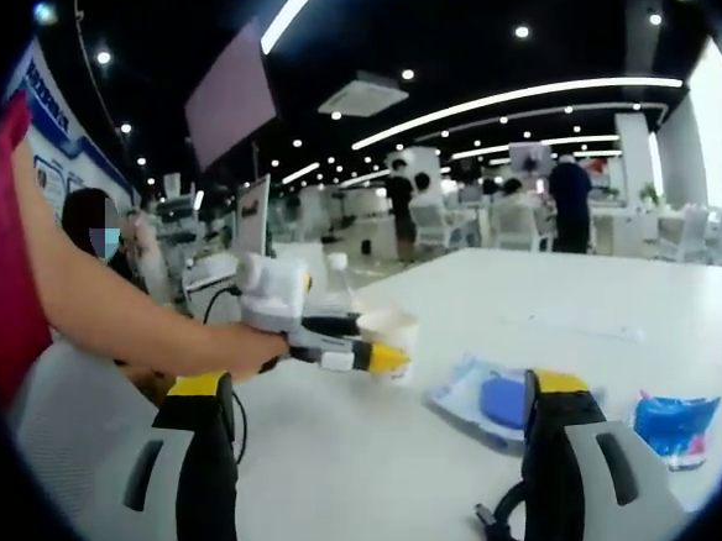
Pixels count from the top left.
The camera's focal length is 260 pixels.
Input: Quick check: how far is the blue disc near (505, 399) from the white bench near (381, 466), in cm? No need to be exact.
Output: 16
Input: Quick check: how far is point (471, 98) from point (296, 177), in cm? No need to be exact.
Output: 355
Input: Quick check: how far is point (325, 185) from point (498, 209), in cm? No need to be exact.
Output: 355
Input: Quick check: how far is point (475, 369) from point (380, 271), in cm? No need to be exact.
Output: 366
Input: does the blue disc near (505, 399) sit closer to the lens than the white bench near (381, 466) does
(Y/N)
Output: N
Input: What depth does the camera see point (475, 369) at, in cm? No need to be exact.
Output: 31
